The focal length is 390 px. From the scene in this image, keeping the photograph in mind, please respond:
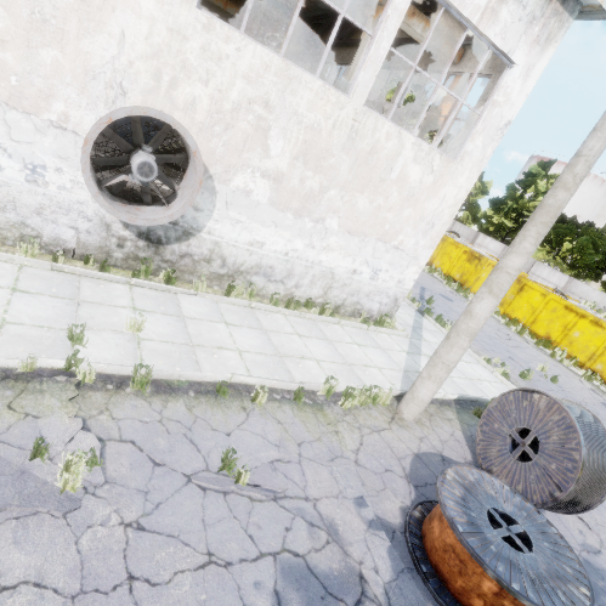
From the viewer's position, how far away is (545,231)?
7.00 m

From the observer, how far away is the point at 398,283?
12841 mm

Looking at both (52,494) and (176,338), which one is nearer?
(52,494)

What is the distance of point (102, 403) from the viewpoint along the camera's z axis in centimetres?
519

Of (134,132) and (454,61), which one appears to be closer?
(134,132)

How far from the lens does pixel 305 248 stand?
1059 centimetres

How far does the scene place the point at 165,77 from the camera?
286 inches

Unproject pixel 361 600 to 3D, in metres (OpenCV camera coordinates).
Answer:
(0.65, 3.39, 4.43)

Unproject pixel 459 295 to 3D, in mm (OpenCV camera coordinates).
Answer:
(9743, -435, 24945)

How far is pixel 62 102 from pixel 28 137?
2.94 ft

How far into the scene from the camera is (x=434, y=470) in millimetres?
7278

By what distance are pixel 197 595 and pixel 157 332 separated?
4547 mm

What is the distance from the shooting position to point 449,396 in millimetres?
10278

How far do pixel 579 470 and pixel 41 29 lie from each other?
36.9ft

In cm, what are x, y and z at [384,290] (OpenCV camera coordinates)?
(259, -38, 1273)

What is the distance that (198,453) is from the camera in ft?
16.9

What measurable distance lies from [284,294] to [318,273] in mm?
1150

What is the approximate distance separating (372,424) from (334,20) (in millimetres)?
19483

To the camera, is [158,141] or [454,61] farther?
[454,61]

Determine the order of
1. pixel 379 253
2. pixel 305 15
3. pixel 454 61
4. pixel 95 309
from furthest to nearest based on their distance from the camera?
1. pixel 305 15
2. pixel 454 61
3. pixel 379 253
4. pixel 95 309

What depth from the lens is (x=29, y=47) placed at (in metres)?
6.24

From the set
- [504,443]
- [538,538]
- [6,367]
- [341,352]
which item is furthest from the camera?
[341,352]

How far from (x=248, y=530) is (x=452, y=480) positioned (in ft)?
9.89
